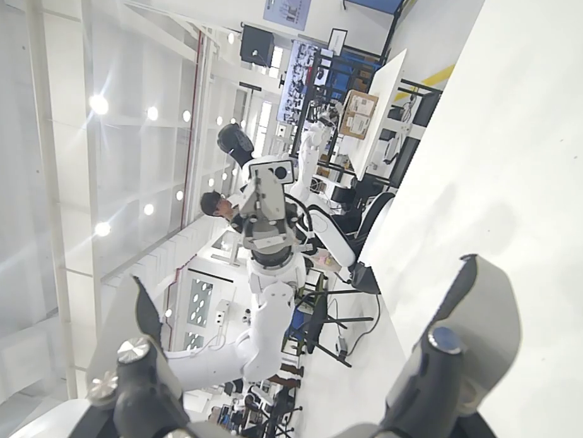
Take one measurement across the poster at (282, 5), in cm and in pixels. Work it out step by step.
Physical span ≈ 59.9 cm
Opposite edges: (266, 0), (308, 13)
Span in the image = √((308 - 266)² + (13 - 0)²) = 44 px
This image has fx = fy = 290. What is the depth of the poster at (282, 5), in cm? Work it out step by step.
Distance from the camera = focal length × physical span / span in the image = 290 × 59.9 / 44 = 394.8 cm
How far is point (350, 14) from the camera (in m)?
4.107
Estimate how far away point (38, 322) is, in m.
3.848
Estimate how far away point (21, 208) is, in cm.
326.6
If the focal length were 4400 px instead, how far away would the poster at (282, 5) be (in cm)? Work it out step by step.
Distance from the camera = focal length × physical span / span in the image = 4400 × 59.9 / 44 = 5990.0 cm
